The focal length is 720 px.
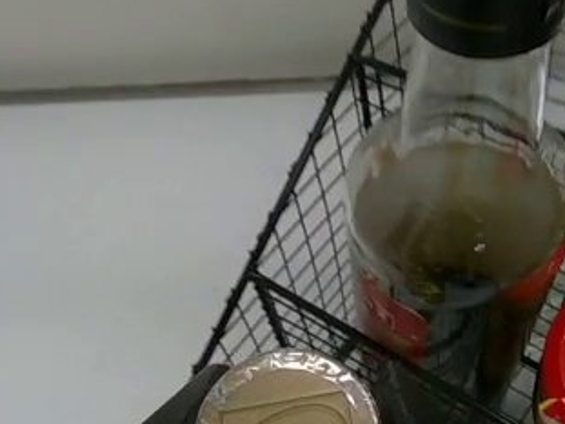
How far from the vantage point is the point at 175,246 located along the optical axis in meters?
0.465

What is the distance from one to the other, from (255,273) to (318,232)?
206 mm

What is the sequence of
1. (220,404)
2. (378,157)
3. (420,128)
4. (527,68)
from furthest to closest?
(378,157) > (420,128) > (527,68) > (220,404)

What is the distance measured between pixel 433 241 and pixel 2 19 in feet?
1.531

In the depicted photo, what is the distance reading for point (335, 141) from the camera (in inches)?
19.47

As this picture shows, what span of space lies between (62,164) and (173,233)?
0.380 feet

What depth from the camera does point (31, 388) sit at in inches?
16.59

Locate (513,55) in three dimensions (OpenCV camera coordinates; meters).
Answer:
(0.042, -0.028, 0.131)

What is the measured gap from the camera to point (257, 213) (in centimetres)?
46.8

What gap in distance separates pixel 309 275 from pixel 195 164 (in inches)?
5.04

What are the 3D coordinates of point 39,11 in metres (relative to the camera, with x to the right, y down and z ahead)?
(-0.173, -0.142, 0.543)

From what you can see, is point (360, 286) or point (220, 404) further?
point (360, 286)

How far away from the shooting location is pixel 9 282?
1.554 ft

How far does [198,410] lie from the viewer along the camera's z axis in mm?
114

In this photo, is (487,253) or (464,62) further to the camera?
(487,253)

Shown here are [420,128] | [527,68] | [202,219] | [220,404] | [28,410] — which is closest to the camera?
[220,404]

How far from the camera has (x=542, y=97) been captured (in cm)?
15.0

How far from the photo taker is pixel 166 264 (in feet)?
1.500

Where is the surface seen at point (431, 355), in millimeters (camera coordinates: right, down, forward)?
(45, 43, 212)

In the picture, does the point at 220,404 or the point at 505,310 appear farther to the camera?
the point at 505,310

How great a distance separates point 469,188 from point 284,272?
0.269 m

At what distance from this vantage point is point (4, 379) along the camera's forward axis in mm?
429

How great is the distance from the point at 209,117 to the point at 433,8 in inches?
16.24
